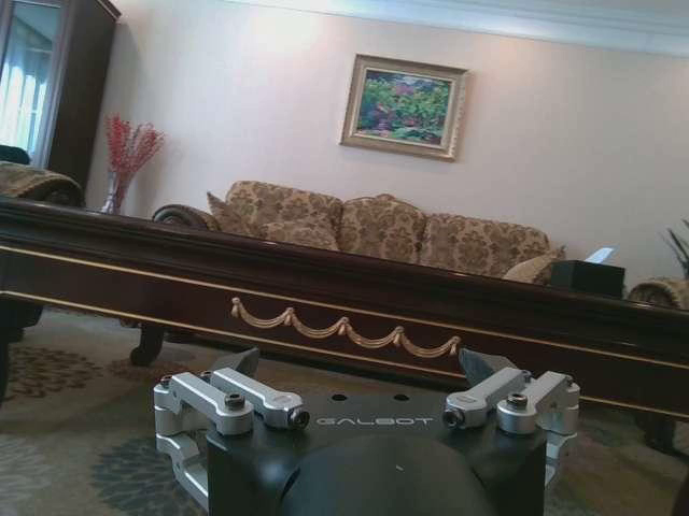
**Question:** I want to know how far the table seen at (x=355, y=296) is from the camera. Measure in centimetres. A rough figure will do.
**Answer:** 81 cm.

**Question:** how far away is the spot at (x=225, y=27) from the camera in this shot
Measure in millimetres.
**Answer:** 3004 mm.

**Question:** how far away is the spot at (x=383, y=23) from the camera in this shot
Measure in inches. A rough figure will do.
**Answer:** 115 in.

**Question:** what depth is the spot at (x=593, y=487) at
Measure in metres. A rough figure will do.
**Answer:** 1.13 m.

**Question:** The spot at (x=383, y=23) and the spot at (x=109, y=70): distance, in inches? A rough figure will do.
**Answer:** 79 in.

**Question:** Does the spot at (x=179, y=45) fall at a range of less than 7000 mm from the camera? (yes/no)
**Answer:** Yes.

